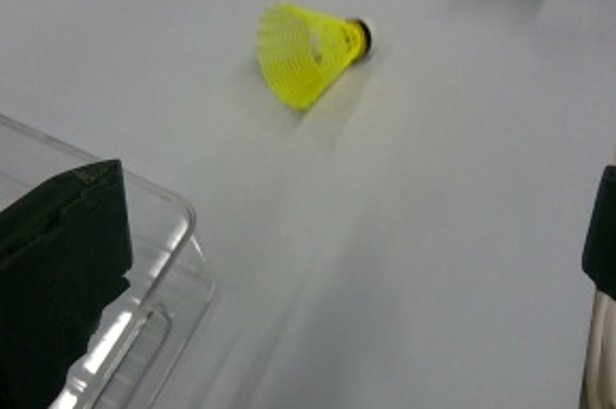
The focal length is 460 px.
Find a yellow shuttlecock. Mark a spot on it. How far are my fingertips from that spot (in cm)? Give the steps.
Where the fingertips would meet: pixel (352, 192), depth ≈ 11.4 cm
Yellow shuttlecock: pixel (310, 54), depth ≈ 29.7 cm
Ahead = object depth - fingertip depth = 29.7 - 11.4 = 18.3 cm
Right of the fingertips ≈ -1.2 cm
Down from the fingertips ≈ -7.7 cm
Total distance = sqrt(ahead^2 + right^2 + down^2) = sqrt(18.3^2 + (-1.2)^2 + (-7.7)^2) = 19.9 cm
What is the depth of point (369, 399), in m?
0.213
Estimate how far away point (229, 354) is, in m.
0.220
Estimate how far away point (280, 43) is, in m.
0.294
